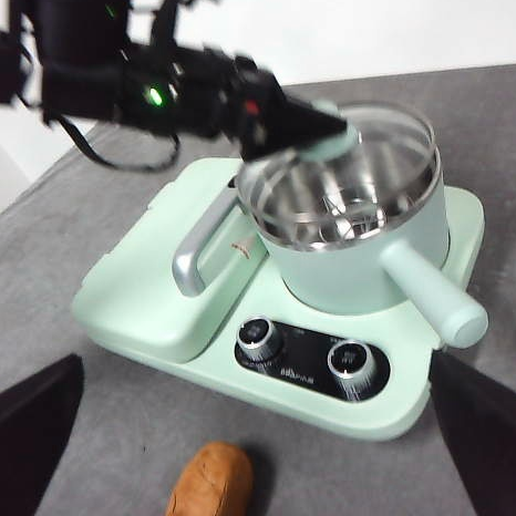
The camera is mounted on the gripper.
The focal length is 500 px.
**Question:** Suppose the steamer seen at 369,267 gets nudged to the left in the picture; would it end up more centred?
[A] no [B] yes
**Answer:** B

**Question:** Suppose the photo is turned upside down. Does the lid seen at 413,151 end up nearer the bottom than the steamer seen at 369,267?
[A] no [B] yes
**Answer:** B

